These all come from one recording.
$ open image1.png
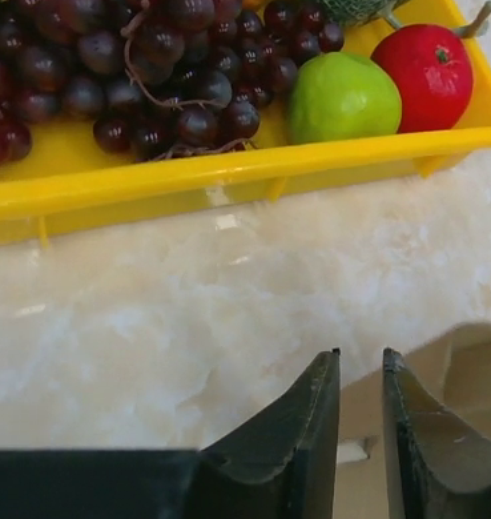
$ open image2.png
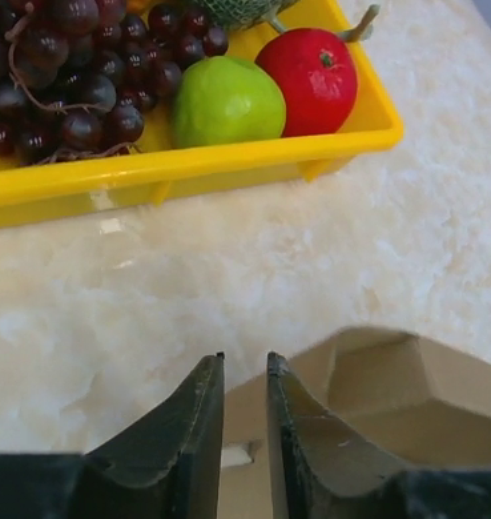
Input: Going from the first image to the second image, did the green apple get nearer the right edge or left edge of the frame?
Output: left edge
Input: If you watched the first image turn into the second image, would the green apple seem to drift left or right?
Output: left
